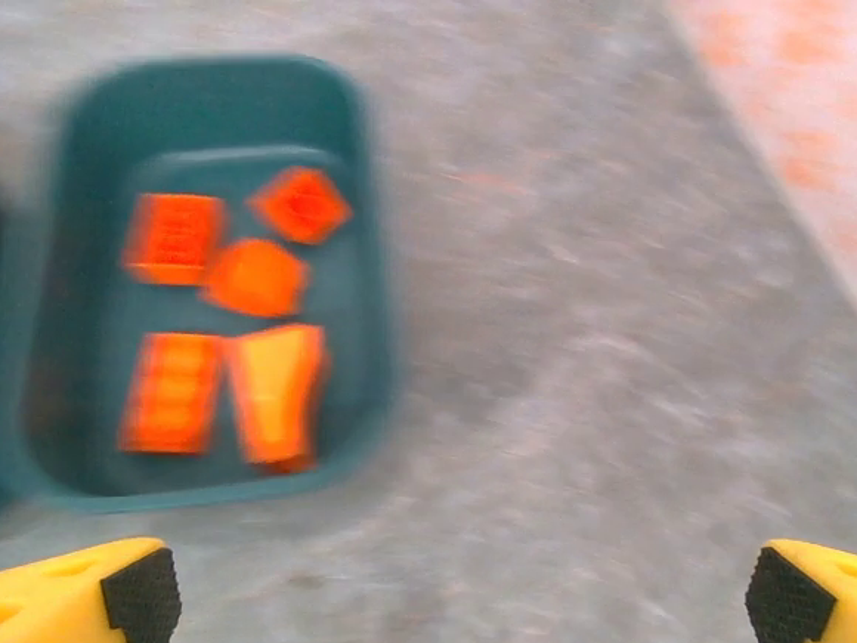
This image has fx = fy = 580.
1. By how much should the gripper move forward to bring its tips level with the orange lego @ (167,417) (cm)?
17.3 centimetres
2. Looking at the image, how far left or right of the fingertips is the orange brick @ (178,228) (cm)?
Left by 15.8 centimetres
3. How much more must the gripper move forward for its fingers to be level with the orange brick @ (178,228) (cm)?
24.8 centimetres
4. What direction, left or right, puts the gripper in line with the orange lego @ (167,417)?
Left
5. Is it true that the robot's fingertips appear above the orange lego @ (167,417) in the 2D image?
No
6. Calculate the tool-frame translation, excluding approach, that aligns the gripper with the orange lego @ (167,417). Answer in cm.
Left by 14.6 centimetres, down by 8.2 centimetres
